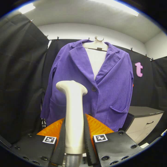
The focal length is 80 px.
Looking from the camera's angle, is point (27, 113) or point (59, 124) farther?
point (27, 113)

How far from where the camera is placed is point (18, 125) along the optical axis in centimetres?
52.0

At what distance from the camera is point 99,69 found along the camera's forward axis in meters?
0.35

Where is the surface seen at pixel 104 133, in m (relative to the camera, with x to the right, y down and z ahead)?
(0.028, 0.069, 0.071)

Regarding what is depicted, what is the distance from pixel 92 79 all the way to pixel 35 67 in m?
0.92

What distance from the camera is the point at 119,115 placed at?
30.6 centimetres

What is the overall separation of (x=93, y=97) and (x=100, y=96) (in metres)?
0.03

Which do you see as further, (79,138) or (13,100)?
(13,100)

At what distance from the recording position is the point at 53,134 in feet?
0.23

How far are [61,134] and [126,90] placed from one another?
0.35 metres

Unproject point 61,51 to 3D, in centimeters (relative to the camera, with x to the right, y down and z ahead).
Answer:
(-11.7, -21.1, 37.9)

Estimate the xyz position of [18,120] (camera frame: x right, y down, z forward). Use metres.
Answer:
(-0.777, 0.516, 0.545)

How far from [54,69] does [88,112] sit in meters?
0.27

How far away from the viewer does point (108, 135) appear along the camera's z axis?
0.06 metres

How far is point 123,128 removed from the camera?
1.210ft

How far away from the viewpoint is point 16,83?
56.4 centimetres

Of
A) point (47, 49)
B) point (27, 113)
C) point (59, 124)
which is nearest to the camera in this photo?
point (59, 124)

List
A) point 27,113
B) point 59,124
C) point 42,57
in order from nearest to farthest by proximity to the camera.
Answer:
1. point 59,124
2. point 27,113
3. point 42,57

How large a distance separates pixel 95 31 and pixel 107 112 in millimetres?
2349

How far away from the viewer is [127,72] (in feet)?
1.15

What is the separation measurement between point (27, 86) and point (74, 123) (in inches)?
36.84

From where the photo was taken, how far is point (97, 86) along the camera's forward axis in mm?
318
